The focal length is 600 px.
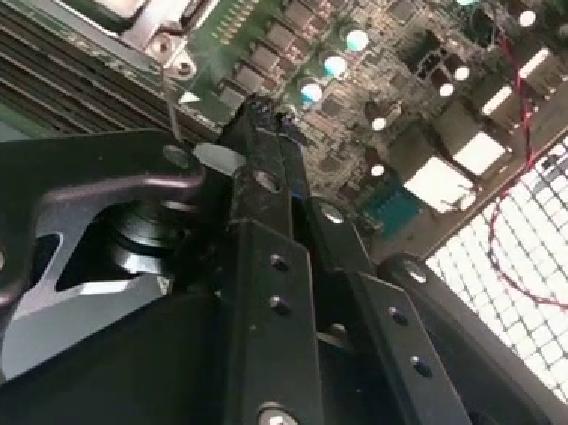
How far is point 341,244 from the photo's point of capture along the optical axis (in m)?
0.115

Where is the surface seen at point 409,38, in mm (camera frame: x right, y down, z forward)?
(47, -66, 229)

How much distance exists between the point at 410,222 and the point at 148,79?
0.125 metres

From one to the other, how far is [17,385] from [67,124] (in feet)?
0.633

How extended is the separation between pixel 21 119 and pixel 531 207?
0.197m

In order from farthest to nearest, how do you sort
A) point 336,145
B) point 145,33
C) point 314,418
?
point 336,145 > point 145,33 > point 314,418

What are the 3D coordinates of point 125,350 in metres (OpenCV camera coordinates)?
(-0.019, 0.017, 0.072)

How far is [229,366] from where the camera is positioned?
0.228 feet

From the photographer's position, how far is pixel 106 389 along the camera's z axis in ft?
0.216

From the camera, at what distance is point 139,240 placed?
4.18 inches

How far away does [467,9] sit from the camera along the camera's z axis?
22.4 cm

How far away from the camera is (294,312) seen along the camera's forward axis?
8.3 cm

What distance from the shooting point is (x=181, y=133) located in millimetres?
244

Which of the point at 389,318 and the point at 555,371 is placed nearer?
the point at 389,318

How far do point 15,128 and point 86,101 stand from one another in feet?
0.113

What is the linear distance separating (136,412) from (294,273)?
0.034m

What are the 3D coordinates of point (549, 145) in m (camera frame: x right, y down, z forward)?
(0.093, -0.024, 0.220)

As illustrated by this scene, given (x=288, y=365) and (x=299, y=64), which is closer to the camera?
(x=288, y=365)

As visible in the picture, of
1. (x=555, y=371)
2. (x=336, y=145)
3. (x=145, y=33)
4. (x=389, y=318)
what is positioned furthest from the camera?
(x=336, y=145)

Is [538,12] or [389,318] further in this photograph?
[538,12]

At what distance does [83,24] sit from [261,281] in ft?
0.543

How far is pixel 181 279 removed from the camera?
0.110m

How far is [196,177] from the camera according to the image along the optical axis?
108 millimetres
